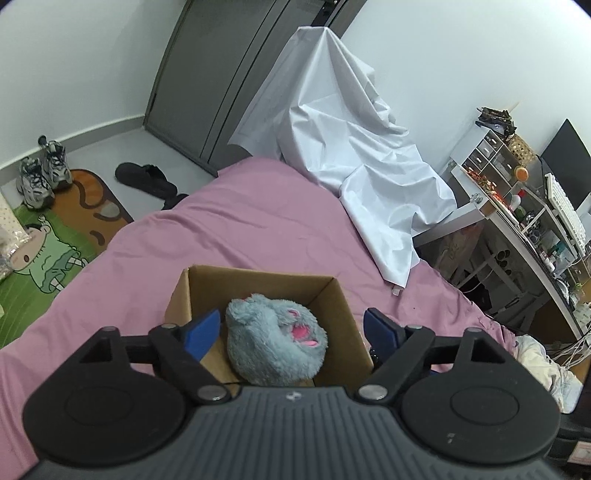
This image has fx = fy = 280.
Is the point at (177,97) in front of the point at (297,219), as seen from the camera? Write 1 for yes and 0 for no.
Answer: 0
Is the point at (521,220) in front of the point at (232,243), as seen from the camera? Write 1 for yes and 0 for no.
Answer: 0
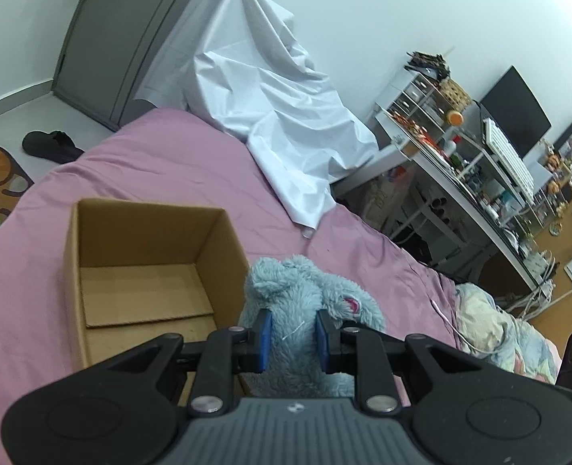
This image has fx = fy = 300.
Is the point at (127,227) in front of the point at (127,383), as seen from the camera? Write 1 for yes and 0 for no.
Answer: 0
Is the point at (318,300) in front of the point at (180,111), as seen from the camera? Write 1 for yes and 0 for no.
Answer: 1
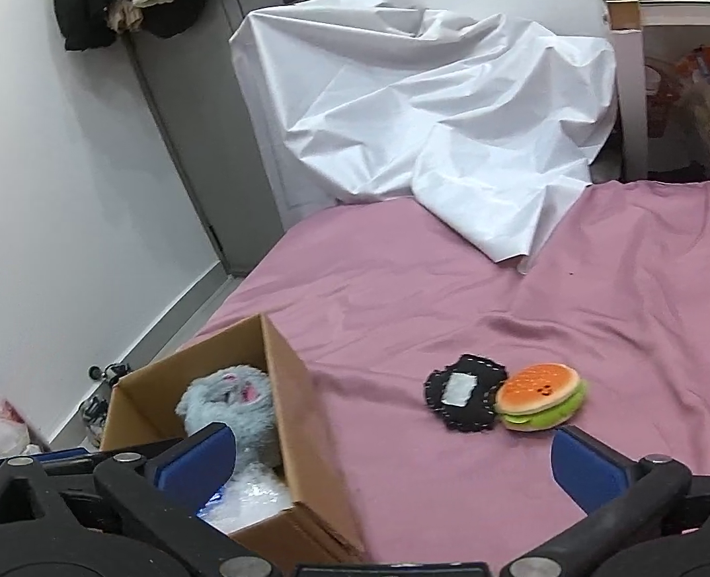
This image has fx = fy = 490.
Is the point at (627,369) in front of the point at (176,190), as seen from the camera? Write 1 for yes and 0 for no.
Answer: 1
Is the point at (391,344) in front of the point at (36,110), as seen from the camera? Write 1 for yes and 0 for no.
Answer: 1
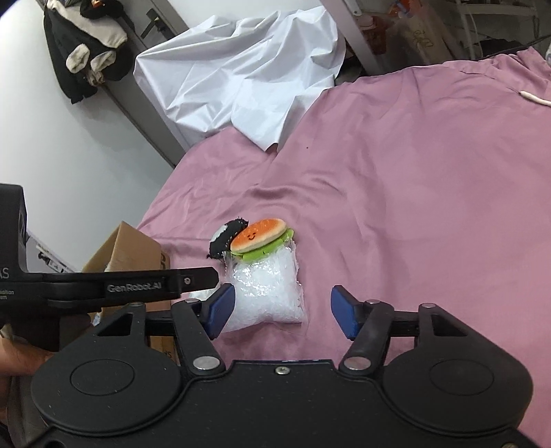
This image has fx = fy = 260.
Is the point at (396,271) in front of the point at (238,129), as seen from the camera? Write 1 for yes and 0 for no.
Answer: 1
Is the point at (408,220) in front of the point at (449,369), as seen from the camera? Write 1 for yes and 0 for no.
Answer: 0
